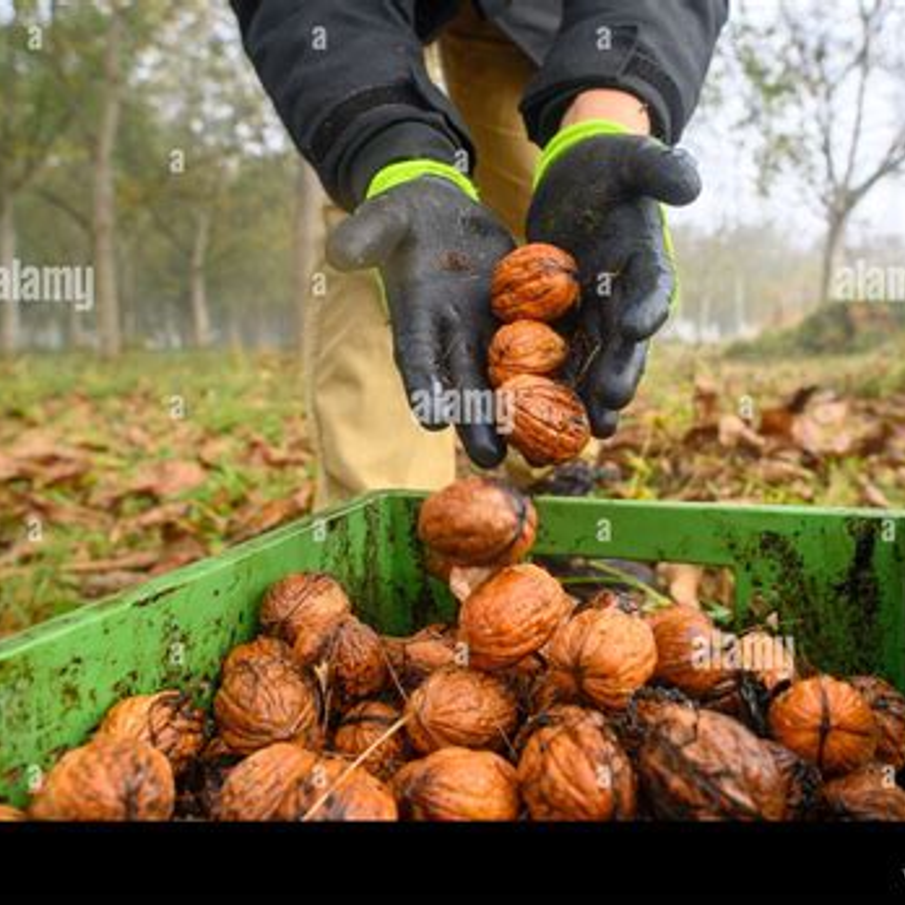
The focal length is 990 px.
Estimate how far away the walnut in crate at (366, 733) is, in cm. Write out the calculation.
Edge pixels: (340, 723), (406, 758)
Physical size: about 2.6 cm
Apparent size = sqrt((406 - 340)^2 + (758 - 723)^2) = 75 px
Distance = focal length * physical size / apparent size = 990 * 2.6 / 75 = 34.3 cm
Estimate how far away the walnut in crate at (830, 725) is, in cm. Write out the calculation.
Edge pixels: (768, 725), (877, 725)
Physical size: about 3.4 cm
Apparent size = 877 - 768 = 109 px
Distance = focal length * physical size / apparent size = 990 * 3.4 / 109 = 30.9 cm
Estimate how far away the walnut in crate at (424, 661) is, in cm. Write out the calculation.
Edge pixels: (389, 667), (464, 647)
Physical size: about 2.9 cm
Apparent size = sqrt((464 - 389)^2 + (667 - 647)^2) = 78 px
Distance = focal length * physical size / apparent size = 990 * 2.9 / 78 = 36.8 cm
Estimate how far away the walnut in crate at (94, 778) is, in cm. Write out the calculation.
Edge pixels: (34, 790), (176, 790)
Physical size: about 3.8 cm
Apparent size = 176 - 34 = 142 px
Distance = focal length * physical size / apparent size = 990 * 3.8 / 142 = 26.5 cm
